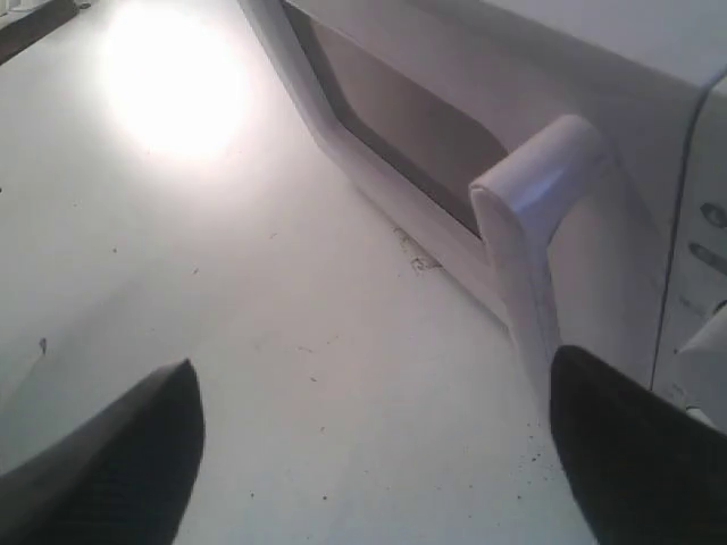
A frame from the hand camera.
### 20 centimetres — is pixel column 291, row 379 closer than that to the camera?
no

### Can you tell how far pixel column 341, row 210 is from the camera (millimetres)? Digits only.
472

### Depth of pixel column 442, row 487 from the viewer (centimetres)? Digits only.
31.5

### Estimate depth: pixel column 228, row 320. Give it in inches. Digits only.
17.0

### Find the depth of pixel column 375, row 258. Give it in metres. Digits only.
0.432

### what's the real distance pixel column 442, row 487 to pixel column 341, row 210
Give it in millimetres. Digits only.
236

